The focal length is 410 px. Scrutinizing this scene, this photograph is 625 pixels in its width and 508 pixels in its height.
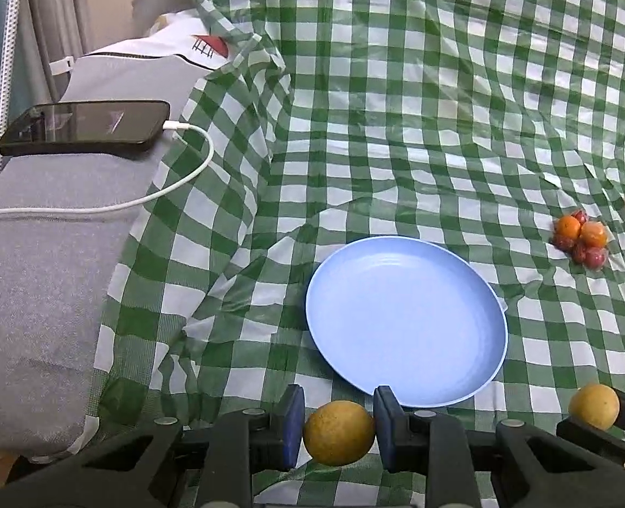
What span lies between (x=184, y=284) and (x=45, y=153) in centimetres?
17.6

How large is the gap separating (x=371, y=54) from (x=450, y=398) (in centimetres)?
53.6

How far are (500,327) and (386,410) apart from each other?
297mm

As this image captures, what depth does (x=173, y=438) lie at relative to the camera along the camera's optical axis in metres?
0.08

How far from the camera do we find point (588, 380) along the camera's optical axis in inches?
13.19

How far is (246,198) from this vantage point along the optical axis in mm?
420

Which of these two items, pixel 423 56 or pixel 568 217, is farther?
pixel 423 56

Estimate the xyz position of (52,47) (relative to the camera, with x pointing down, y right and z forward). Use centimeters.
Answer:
(-45.0, -55.1, 64.0)

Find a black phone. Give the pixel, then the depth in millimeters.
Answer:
[82, 127], 302 millimeters

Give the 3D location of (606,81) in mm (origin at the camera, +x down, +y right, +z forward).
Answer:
(-355, 552, 573)

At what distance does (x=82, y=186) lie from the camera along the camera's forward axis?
0.27 meters

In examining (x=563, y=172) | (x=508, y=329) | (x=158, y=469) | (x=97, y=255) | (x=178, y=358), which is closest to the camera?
(x=158, y=469)

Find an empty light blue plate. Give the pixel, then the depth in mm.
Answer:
(407, 315), 389 mm

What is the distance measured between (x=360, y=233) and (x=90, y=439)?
14.33 inches

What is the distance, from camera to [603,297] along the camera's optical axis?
41.8 cm

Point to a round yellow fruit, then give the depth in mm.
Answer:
(337, 432), 115 mm

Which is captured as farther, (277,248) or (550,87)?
(550,87)

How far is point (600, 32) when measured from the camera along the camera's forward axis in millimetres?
528

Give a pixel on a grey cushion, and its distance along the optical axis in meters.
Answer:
(27, 261), 0.217 meters

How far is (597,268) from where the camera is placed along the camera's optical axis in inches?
17.73

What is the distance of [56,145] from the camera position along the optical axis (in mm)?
283

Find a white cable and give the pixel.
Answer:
[123, 205]
